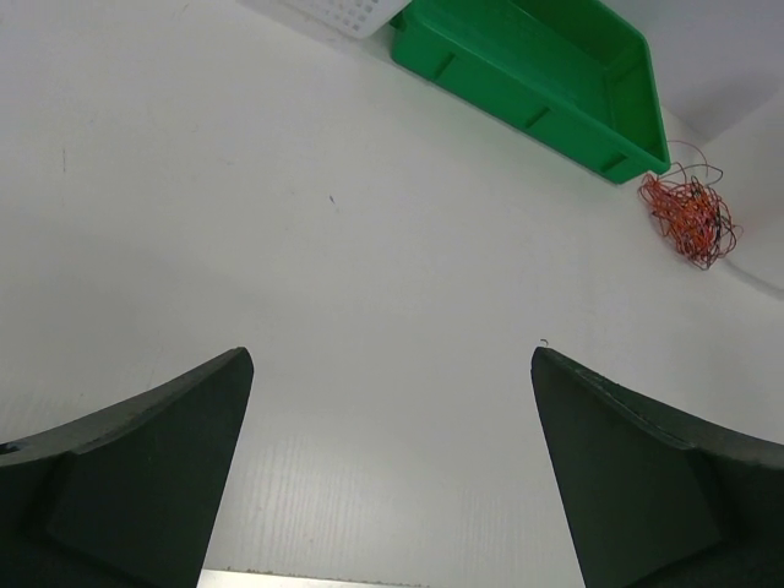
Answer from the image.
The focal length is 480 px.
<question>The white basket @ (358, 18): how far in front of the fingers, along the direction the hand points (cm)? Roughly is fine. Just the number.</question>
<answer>40</answer>
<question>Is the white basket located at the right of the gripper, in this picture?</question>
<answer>no</answer>
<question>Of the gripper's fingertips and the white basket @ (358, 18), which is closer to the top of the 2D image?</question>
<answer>the white basket @ (358, 18)</answer>
